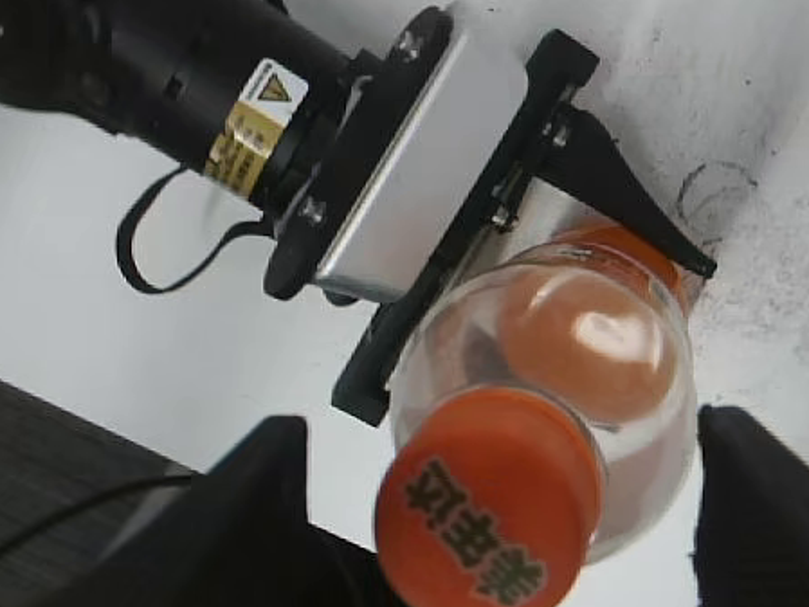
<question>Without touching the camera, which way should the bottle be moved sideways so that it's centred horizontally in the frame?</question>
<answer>Left</answer>
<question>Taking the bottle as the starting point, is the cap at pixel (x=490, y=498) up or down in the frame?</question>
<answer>Down</answer>
